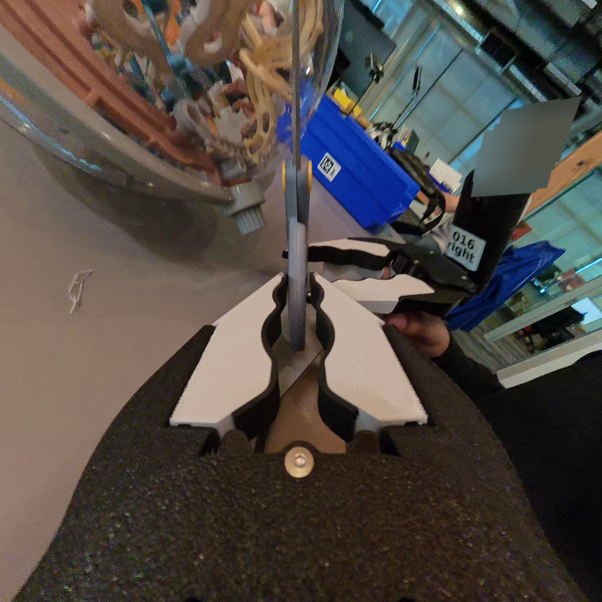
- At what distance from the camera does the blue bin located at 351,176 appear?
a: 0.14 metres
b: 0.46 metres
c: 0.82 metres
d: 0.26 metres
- b
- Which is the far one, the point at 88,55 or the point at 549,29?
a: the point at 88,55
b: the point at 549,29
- b
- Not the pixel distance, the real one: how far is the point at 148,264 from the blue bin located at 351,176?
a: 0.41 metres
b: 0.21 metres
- a
